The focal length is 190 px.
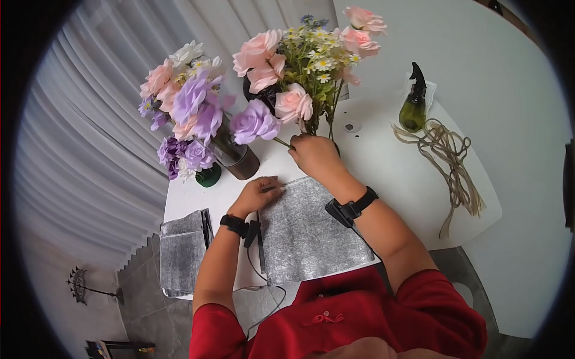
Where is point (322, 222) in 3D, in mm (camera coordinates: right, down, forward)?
(64, 91, 451)

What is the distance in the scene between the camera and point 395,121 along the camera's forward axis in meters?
0.523

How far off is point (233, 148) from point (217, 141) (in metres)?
0.070

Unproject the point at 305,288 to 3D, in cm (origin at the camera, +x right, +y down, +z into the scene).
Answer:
(2.9, 33.0, 52.5)

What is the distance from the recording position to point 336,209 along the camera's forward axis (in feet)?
1.239

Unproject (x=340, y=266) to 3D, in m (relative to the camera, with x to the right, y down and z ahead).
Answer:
(0.102, 0.188, 0.389)

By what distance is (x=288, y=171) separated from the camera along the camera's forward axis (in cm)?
57.2

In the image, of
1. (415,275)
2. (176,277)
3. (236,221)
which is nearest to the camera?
(415,275)

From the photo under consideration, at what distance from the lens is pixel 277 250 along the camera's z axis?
441mm

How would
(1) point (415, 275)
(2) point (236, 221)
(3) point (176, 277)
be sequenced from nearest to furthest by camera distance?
(1) point (415, 275) → (2) point (236, 221) → (3) point (176, 277)

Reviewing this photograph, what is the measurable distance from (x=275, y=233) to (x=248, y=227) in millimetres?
72

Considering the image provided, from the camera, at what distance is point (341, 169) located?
343 millimetres

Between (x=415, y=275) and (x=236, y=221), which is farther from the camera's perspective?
(x=236, y=221)

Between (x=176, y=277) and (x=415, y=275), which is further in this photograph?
(x=176, y=277)

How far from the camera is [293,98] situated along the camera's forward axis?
285 mm

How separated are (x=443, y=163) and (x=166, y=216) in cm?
101.7

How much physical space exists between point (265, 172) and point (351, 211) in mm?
322

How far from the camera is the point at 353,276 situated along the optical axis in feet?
1.493

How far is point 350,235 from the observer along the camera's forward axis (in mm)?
414

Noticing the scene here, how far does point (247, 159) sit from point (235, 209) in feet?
0.561

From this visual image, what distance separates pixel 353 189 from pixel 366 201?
34 millimetres

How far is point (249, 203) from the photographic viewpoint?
42.5 cm
